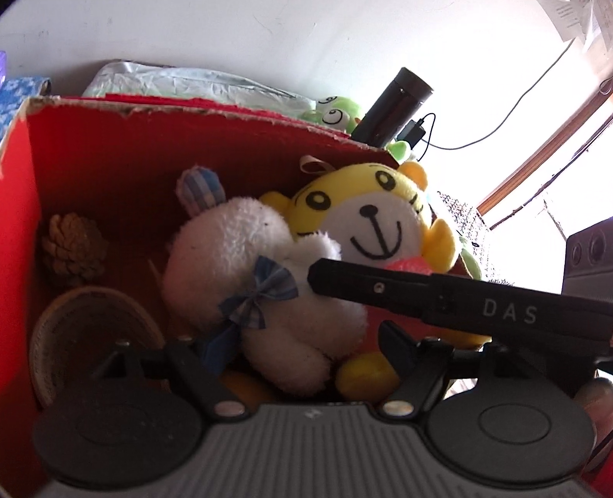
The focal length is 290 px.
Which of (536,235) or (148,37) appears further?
(536,235)

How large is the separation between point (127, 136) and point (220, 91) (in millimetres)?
354

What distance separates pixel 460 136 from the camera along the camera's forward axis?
0.860m

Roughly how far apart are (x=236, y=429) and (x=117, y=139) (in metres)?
0.156

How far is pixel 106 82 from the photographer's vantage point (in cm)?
29.2

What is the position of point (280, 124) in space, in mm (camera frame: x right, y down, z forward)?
(-18, -83, 179)

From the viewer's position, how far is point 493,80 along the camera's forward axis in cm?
64.2

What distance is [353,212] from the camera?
0.191 m

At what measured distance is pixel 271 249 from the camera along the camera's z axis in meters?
0.140

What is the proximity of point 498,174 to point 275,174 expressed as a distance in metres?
1.415

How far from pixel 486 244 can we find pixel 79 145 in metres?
1.377

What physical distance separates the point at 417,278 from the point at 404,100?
34.7 cm

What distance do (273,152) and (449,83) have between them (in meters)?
0.735

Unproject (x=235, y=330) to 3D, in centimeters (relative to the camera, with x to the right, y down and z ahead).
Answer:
(-3.3, 3.8, 12.7)

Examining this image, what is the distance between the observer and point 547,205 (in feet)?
5.512

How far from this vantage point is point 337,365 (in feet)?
0.461

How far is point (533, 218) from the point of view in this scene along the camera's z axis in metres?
2.034

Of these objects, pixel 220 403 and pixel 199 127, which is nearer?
pixel 220 403

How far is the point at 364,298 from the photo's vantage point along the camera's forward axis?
121 millimetres

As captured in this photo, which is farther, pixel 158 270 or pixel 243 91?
pixel 243 91

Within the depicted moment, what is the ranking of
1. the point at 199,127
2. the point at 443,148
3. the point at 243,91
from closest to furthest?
the point at 199,127 < the point at 243,91 < the point at 443,148

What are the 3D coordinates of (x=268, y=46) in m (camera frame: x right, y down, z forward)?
(-0.077, -0.391, 0.453)

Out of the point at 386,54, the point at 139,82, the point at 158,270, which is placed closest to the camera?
the point at 158,270
